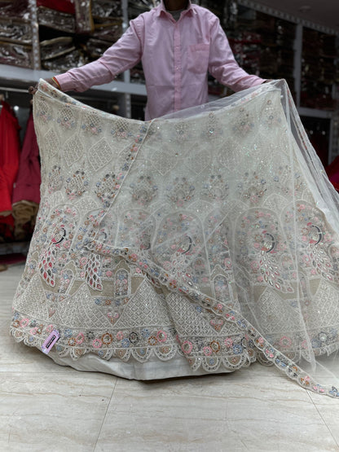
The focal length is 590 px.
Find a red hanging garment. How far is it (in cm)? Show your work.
Pixel: (28, 168)
Opposite edges: (26, 200), (31, 111)
Size in pixels = √((31 - 26)² + (200 - 111)²) = 89 px
Physical size ≈ 61.1 cm
Distance = focal length · physical size / size in pixels = 590 · 61.1 / 89 = 405.0 cm
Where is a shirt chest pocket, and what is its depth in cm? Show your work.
Pixel: (198, 58)
Opposite edges: (196, 72), (200, 44)
Size in pixels = √((200 - 196)² + (72 - 44)²) = 28 px
Physical size ≈ 14.4 cm
Distance = focal length · physical size / size in pixels = 590 · 14.4 / 28 = 303.4 cm
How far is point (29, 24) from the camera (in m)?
4.002
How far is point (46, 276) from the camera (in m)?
2.701
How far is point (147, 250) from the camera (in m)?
2.636
